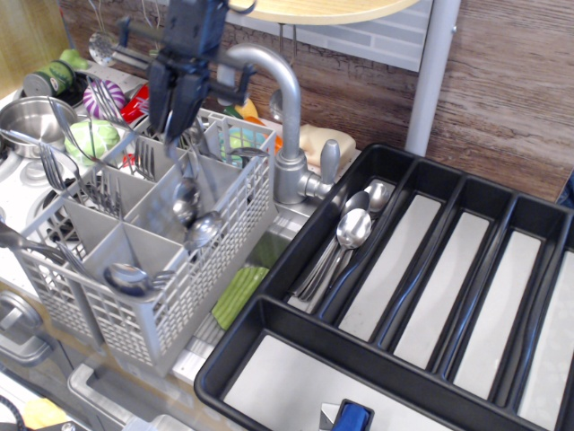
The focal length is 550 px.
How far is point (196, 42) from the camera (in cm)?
36.7
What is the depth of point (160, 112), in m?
0.399
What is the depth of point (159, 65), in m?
0.377
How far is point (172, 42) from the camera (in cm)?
37.1
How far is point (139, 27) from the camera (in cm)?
38.1
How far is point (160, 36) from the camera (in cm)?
37.9
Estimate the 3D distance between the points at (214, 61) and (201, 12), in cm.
3.3
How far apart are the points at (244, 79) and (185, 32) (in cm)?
5.0
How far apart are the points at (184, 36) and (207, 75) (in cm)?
3.2
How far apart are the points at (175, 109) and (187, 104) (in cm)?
1.1
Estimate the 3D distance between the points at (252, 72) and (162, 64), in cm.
6.3
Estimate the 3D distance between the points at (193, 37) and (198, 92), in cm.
3.7
